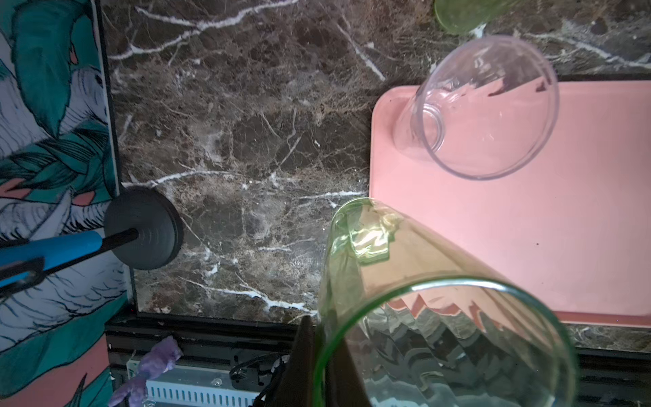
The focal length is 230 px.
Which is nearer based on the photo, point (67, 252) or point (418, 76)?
point (67, 252)

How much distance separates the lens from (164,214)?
32.1 cm

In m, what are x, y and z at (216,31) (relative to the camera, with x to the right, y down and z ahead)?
(-0.130, -0.196, 0.291)

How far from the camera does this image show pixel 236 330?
0.357 m

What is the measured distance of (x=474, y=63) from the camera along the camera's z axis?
0.157 m

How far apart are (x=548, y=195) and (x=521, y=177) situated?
0.039 meters

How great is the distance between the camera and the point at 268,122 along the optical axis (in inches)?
11.90

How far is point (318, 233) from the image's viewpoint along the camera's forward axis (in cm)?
31.9

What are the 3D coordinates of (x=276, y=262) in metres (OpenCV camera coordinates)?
(-0.061, 0.089, 0.331)

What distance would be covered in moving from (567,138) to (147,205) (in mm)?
539

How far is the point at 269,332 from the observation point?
1.151ft

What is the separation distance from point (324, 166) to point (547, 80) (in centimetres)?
21.3

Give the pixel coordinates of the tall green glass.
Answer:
(352, 268)

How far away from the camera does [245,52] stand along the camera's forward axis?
0.291m

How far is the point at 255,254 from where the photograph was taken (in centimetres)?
33.3

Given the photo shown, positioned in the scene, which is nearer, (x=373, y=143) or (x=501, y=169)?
(x=501, y=169)

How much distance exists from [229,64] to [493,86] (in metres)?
0.288

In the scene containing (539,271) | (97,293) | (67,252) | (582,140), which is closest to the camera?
(67,252)
